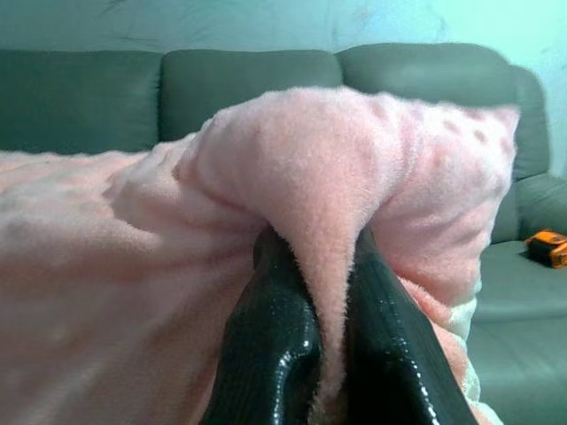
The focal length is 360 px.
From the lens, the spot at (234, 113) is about 10.9 cm away.
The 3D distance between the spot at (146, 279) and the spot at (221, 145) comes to 4.4 cm.
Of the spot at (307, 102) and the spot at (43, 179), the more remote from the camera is the spot at (43, 179).
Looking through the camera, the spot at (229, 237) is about 10.2 cm away.
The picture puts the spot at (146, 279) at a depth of 10.4 cm.
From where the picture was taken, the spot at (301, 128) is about 8.5 cm away.
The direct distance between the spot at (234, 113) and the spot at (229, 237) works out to 3.8 cm.
